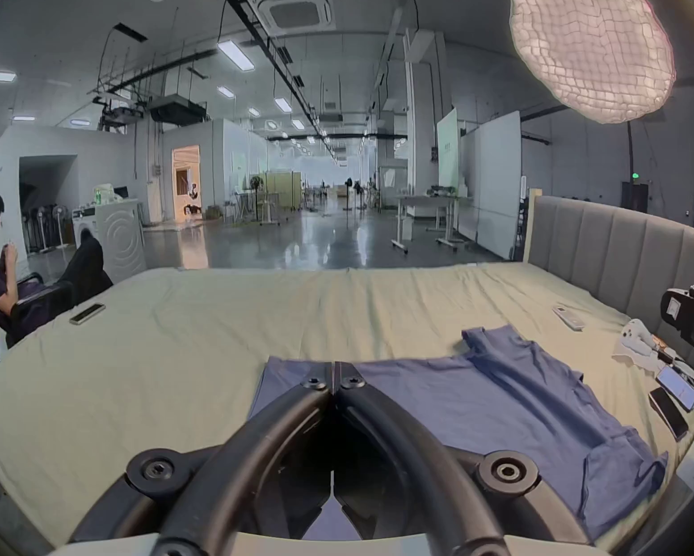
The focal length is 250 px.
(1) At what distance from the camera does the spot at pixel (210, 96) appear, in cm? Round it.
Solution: About 537 centimeters.
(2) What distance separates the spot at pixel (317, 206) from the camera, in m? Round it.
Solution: About 6.74 meters.
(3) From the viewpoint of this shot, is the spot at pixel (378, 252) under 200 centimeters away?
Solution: No.
